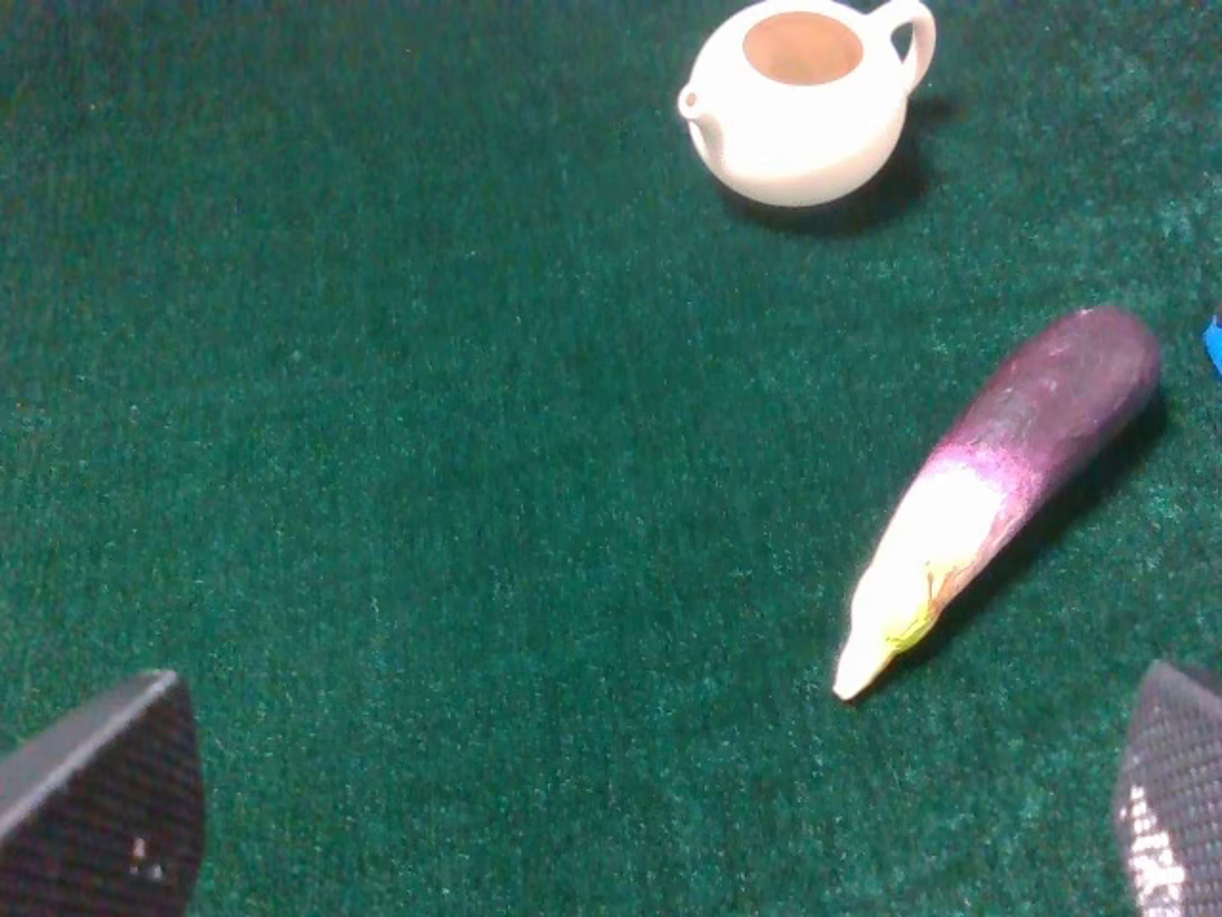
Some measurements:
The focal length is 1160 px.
**Question:** Going from the top of the image toward the bottom, which do you get to later: the cream teapot or the eggplant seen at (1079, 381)?
**Answer:** The eggplant.

**Question:** Is it accurate to tell a viewer of this photo that the eggplant sits on the right side of the cream teapot?
**Answer:** Yes.

**Question:** Suppose the image is a map with north at the bottom. Is the eggplant north of the cream teapot?
**Answer:** Yes.

**Question:** Imagine showing someone this image flipped left-to-right; which object would they see farther left, the cream teapot or the eggplant?
**Answer:** The eggplant.

